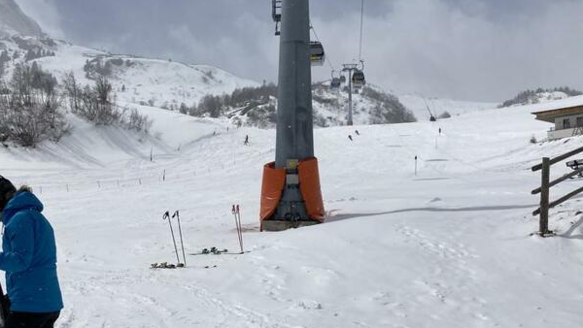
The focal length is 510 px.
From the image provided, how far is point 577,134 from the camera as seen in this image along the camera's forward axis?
36750mm

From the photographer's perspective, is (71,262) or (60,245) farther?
(60,245)

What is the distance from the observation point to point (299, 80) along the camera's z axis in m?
13.0

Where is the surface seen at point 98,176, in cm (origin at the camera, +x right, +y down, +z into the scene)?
(-1485, 93, 3767)

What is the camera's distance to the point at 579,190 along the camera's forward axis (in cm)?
939

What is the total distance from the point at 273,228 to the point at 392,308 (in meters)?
6.35

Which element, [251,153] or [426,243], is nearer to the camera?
[426,243]

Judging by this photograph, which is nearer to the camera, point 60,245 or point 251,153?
point 60,245

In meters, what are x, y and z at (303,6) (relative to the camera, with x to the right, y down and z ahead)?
(0.29, -4.04, 13.04)

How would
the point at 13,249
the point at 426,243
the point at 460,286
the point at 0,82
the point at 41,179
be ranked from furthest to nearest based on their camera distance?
the point at 0,82
the point at 41,179
the point at 426,243
the point at 460,286
the point at 13,249

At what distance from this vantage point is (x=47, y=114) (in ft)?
177

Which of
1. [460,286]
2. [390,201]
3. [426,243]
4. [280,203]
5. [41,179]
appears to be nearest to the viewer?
[460,286]

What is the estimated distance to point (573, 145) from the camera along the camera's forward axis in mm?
32589

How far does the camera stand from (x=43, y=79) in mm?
71663

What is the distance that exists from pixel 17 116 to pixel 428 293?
173 ft

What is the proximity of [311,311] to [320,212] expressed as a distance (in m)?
6.40

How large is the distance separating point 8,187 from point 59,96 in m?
70.7

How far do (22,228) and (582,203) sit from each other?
33.1ft

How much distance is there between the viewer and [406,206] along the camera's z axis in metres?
14.0

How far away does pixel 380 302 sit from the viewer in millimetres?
6883

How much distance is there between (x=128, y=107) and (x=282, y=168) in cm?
6559

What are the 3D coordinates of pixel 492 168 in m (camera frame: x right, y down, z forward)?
(11.44, 0.25, 30.45)

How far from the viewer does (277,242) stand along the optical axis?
33.7ft
